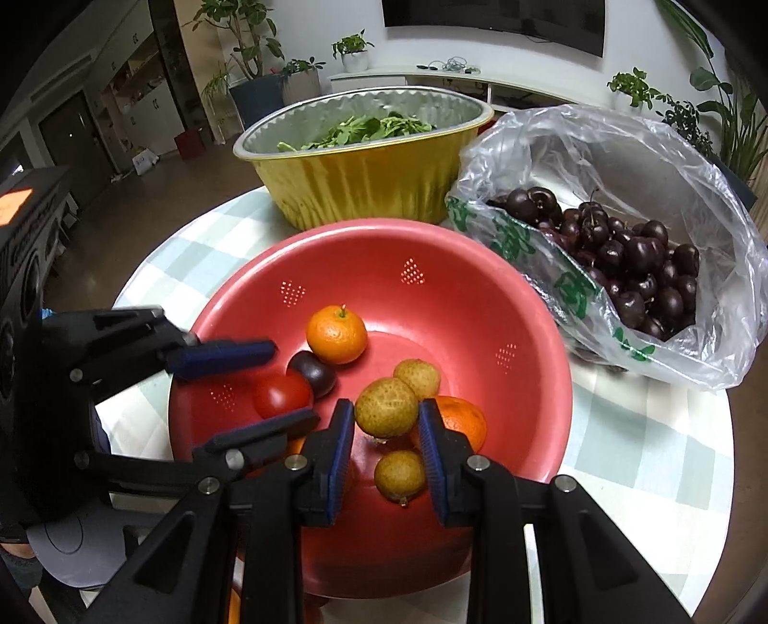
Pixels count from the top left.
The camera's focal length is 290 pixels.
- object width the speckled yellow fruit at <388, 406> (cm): 2.6
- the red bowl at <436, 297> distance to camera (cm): 17.9
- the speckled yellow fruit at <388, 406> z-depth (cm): 11.3
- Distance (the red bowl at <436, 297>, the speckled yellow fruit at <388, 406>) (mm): 89
